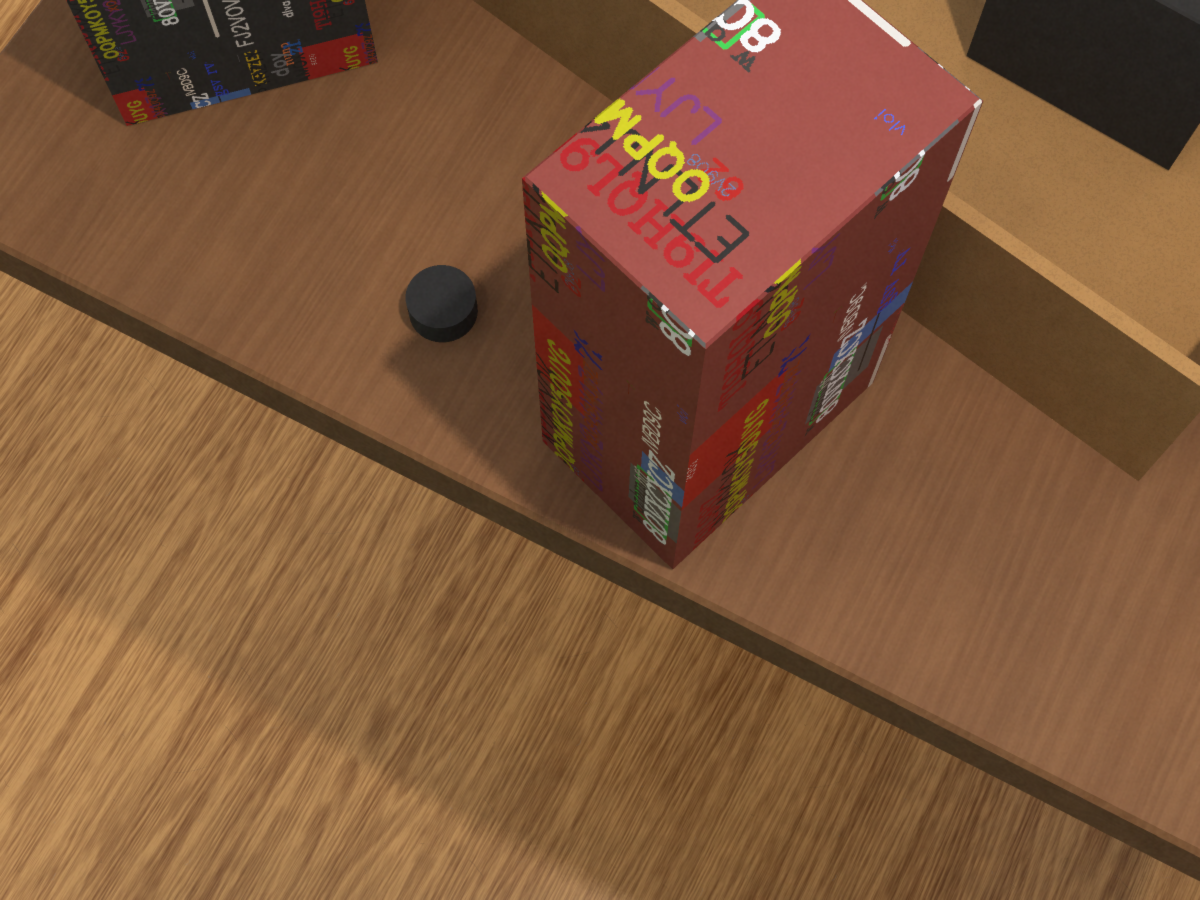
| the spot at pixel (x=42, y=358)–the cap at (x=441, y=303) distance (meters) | 0.93 |
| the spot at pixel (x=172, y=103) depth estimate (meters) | 0.62 |
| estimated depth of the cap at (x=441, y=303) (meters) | 0.58 |
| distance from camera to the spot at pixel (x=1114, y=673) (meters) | 0.55 |
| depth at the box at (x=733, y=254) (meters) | 0.40 |
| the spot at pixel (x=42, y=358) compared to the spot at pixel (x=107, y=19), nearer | spot at pixel (x=107, y=19) |
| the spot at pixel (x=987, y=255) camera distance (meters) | 0.53 |
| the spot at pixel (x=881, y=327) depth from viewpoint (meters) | 0.53 |
